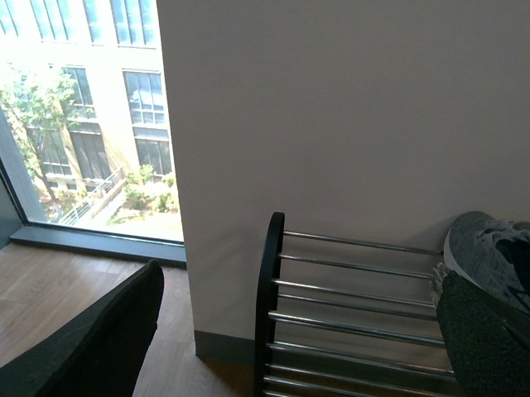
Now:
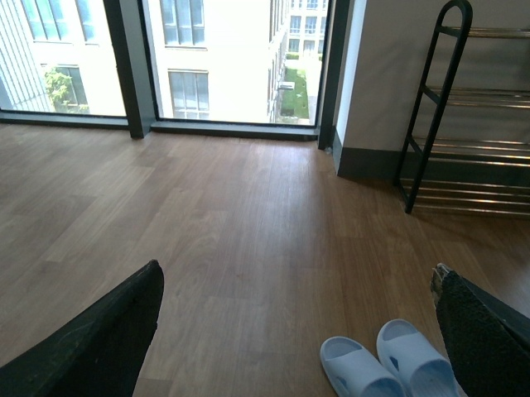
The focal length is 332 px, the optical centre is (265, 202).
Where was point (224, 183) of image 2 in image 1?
hidden
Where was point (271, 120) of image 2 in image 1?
hidden
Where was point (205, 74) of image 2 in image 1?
hidden
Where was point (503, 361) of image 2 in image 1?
on the gripper
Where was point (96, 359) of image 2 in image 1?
on the gripper
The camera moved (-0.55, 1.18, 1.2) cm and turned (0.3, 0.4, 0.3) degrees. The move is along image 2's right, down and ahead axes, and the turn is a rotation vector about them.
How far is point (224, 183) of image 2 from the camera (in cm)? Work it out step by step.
Match in image 1: hidden, so can't triangulate
Estimated depth ≈ 117.6 cm
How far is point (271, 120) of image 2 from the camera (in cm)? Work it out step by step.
Match in image 1: hidden, so can't triangulate
Estimated depth ≈ 176.3 cm
